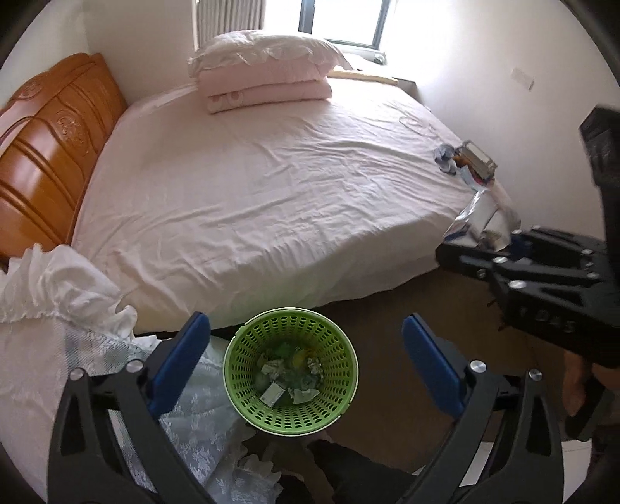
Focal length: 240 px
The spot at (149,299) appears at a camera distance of 19 inches.
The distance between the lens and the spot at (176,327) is 20 inches.
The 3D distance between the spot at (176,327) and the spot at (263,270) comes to 11 inches.
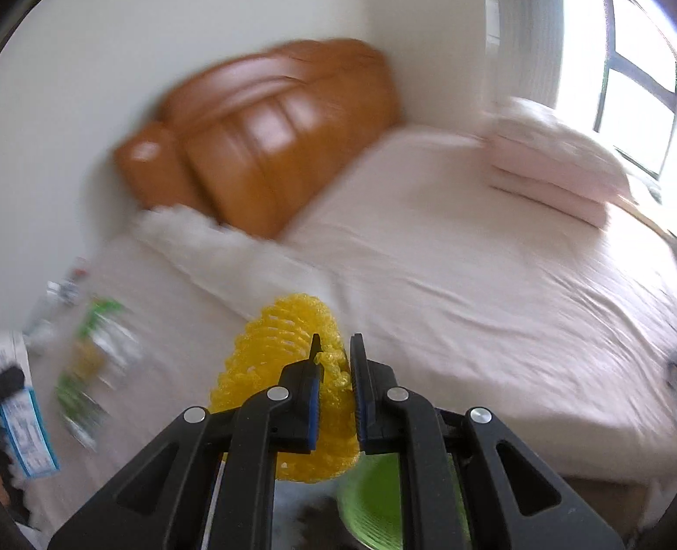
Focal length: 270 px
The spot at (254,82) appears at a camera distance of 24 inches.
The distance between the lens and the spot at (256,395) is 3 inches.
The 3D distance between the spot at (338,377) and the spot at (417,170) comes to 44 inches.
